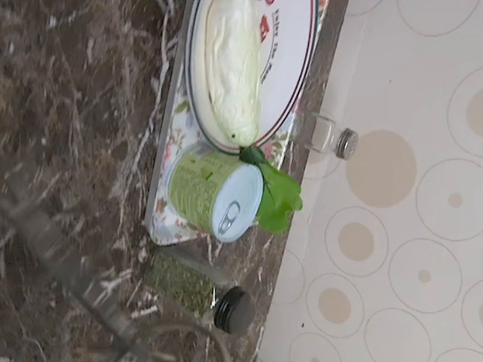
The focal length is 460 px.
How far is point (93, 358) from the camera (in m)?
0.458
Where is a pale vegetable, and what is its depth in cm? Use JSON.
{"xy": [234, 15], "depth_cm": 36.6}
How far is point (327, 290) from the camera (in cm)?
76.1
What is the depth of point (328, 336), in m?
0.781
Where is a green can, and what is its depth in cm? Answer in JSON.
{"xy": [216, 187], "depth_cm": 41.4}
